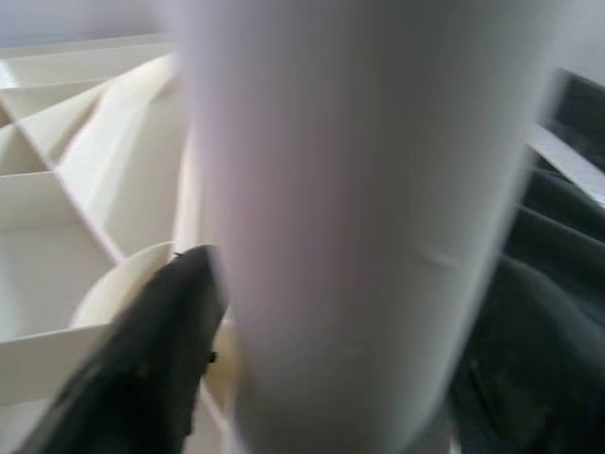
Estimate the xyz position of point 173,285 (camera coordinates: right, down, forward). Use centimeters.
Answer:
(-2.3, 1.0, 6.9)

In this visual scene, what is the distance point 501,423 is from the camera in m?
0.065

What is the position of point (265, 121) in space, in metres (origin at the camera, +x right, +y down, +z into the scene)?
(-0.005, -0.014, 0.050)

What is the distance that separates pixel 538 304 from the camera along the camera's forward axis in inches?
2.49

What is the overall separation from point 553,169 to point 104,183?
0.279m

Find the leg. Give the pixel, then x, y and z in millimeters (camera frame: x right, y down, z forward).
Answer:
(358, 217), at (8, -1, 52)

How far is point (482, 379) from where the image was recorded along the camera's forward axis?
0.223 feet

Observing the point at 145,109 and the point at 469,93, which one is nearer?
the point at 469,93

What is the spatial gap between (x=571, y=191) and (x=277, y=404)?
234 millimetres

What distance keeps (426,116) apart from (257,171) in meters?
0.024

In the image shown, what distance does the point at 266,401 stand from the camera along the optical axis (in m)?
0.066

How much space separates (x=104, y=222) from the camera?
0.207m

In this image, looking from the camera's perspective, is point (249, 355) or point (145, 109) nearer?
point (249, 355)

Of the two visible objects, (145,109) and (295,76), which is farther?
(145,109)

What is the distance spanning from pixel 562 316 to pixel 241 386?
56 millimetres

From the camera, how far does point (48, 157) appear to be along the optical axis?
0.850ft

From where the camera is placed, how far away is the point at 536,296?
0.064 m

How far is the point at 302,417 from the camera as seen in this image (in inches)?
2.50
